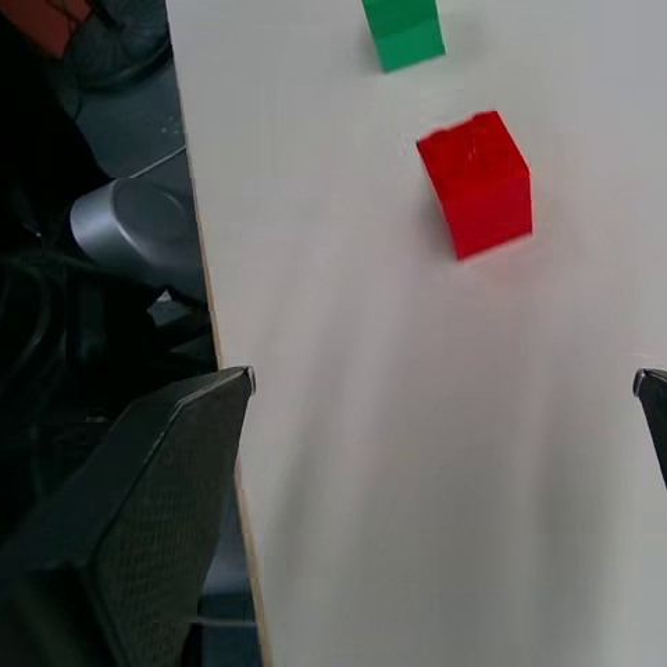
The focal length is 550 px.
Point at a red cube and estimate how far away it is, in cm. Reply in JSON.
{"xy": [477, 167], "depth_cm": 17.3}
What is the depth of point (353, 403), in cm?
19.7
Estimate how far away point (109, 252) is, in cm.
38.6
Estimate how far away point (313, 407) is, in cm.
19.9
